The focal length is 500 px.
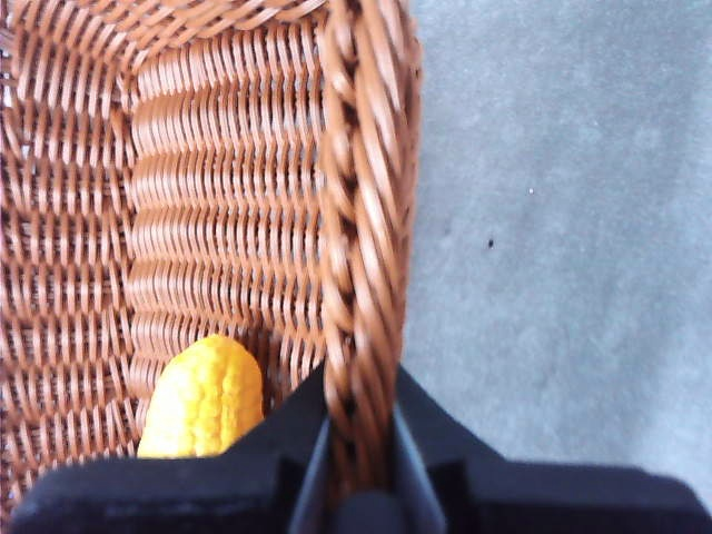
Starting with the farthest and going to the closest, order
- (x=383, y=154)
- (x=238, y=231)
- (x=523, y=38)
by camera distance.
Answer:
(x=523, y=38)
(x=238, y=231)
(x=383, y=154)

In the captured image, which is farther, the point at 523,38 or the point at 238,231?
the point at 523,38

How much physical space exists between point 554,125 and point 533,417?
0.468ft

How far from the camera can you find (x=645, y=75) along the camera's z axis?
0.780 feet

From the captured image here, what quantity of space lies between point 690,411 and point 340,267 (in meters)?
0.19

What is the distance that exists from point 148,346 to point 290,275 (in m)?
0.09

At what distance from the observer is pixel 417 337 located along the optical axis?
10.29 inches

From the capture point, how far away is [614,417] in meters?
0.22

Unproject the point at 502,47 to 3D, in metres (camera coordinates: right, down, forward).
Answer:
(0.074, -0.118, 0.272)

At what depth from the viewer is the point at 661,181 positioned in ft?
0.74

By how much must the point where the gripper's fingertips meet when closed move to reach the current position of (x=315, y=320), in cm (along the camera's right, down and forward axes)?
(-1.6, -0.7, 3.3)

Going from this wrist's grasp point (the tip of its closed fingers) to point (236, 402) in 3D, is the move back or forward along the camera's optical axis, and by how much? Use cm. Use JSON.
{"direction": "forward", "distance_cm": 2.1}

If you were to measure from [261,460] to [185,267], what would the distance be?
16.0 centimetres

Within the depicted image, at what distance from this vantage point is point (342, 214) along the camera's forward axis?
0.10 metres

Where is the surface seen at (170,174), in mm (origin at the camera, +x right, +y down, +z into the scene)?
(-81, -38, 211)

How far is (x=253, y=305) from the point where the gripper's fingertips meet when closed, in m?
0.07

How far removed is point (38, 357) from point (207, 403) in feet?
0.37

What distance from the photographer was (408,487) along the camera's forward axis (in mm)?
85

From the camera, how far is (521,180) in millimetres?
254

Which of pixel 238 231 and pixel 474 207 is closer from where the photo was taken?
pixel 238 231

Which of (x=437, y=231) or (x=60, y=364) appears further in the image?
(x=437, y=231)

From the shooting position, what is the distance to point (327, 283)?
0.10 metres

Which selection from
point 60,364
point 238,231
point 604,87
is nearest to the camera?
point 238,231

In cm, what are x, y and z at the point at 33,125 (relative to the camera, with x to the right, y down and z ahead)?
(-13.8, -5.9, 21.0)

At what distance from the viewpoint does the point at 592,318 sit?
0.749ft

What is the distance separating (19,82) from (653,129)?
27.5cm

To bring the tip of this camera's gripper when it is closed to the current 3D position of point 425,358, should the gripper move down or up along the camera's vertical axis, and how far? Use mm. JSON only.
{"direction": "down", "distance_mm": 22}
